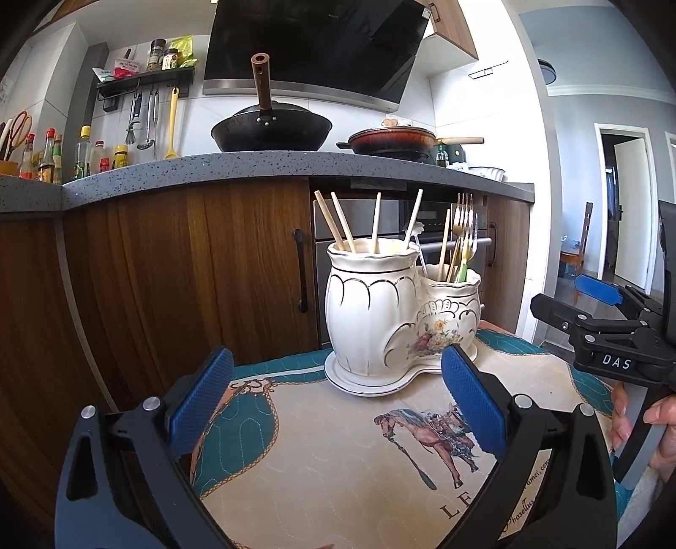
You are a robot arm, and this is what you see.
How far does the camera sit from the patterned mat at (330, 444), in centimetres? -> Approx. 19.0 cm
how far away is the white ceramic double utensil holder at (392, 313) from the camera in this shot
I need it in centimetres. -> Approx. 20.9 cm
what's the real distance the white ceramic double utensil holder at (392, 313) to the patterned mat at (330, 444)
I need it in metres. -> Approx. 0.126 m
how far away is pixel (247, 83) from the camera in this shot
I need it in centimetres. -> Approx. 74.7 cm
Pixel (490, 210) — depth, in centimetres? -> Approx. 72.7 cm
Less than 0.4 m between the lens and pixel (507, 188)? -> No
